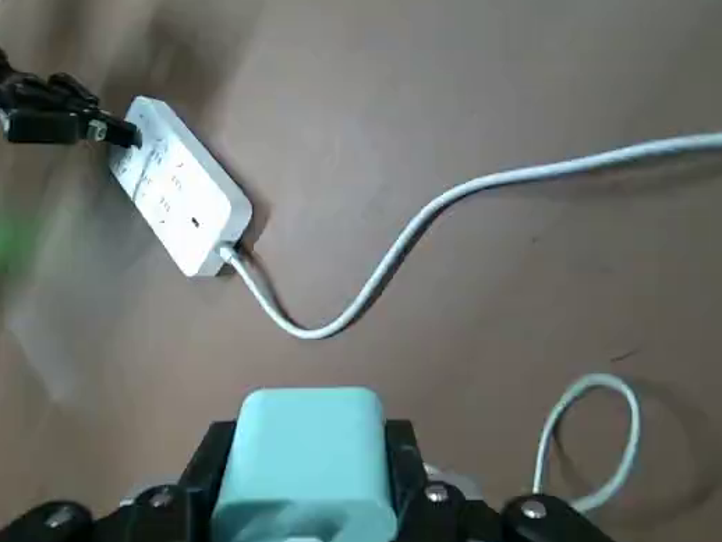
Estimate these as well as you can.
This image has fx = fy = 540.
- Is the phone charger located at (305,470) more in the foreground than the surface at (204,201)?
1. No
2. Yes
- 2
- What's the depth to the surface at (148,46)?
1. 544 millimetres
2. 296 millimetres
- 1
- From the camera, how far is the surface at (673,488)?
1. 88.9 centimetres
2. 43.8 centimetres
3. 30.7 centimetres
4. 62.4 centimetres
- 3
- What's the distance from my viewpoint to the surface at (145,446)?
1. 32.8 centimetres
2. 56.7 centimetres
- 2
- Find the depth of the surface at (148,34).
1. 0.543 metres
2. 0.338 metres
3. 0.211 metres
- 1
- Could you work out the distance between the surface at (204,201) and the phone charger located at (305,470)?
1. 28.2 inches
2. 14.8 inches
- 2
